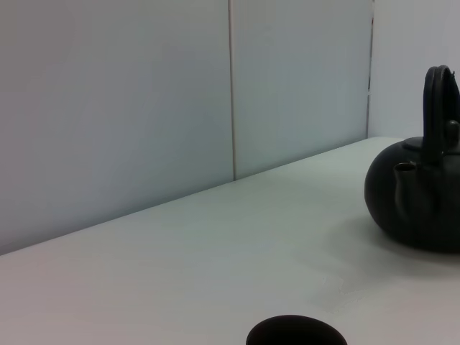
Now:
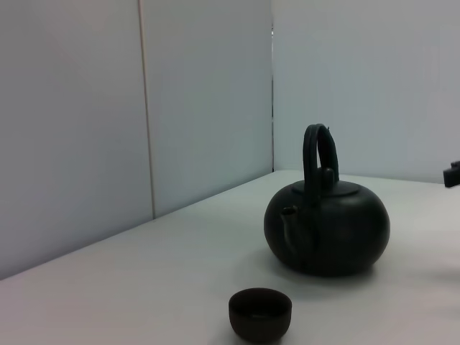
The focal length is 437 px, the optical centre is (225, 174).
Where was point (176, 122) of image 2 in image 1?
[262, 75]
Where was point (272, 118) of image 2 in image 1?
[369, 77]
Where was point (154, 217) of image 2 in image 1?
[235, 178]
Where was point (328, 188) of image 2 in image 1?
[451, 145]
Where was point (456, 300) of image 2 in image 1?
out of view
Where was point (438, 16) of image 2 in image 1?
out of view
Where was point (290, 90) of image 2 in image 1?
[392, 44]
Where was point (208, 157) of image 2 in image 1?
[295, 117]
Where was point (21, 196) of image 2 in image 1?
[99, 145]
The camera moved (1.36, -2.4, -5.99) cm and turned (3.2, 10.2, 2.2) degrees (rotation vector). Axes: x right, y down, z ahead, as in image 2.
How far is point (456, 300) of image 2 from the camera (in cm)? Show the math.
Same point in image 1: out of view, so can't triangulate
Estimated depth ≈ 40.5 cm
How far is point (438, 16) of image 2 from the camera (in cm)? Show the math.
Same point in image 1: out of view, so can't triangulate
Estimated depth ≈ 77.5 cm
